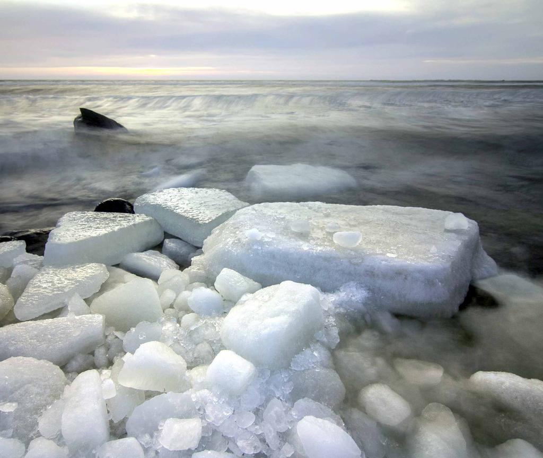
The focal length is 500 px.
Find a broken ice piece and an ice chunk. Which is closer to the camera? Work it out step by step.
Broken ice piece: pixel (99, 237), depth ~ 197.1 cm
Ice chunk: pixel (357, 262), depth ~ 169.4 cm
Depths: 169.4 < 197.1
Answer: ice chunk
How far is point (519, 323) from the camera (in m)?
1.69
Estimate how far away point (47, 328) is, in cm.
149.4
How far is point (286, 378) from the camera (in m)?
1.37
